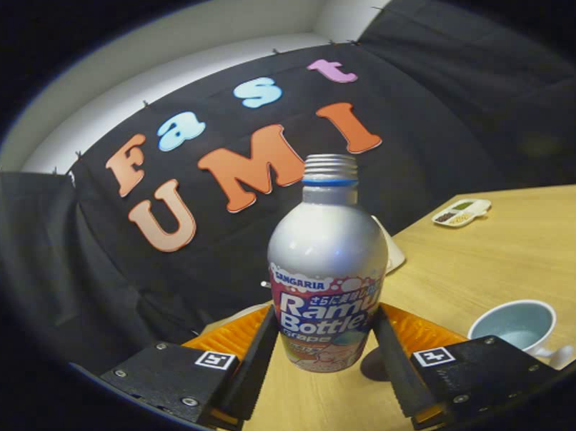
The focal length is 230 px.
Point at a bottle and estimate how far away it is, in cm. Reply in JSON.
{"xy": [328, 244], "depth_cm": 10.1}
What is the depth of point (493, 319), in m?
0.146
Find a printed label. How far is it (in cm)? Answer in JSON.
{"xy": [325, 307], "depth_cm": 10.7}
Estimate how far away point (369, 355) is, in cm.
31.3
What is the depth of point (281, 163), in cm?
87.9
